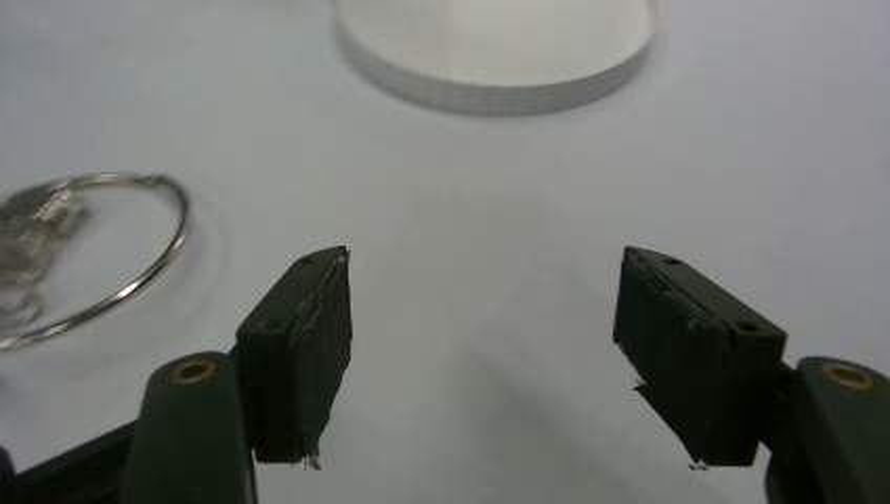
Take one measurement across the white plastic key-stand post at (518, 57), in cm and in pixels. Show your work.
Real span ≈ 14.5 cm
Edge pixels: (349, 57), (643, 57)
Span in pixels = 643 − 349 = 294 px
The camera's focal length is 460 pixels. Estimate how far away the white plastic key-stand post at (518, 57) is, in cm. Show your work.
Depth = focal length × real span / span in pixels = 460 × 14.5 / 294 = 22.7 cm
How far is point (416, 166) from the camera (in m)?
0.192
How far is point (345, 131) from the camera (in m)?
0.205
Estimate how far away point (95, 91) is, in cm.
22.1
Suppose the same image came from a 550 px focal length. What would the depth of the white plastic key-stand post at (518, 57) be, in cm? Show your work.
Depth = focal length × real span / span in pixels = 550 × 14.5 / 294 = 27.1 cm
